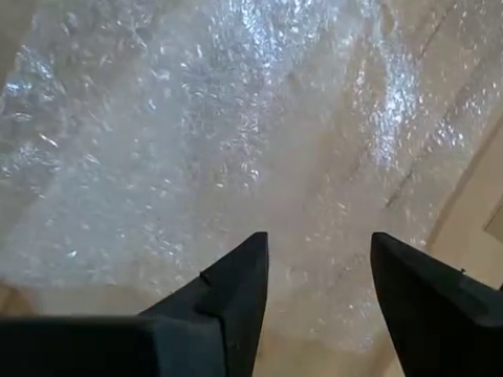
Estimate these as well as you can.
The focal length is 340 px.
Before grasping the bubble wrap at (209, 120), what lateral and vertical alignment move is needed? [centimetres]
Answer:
left 7.1 cm and up 2.0 cm
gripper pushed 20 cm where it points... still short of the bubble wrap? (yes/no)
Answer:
no
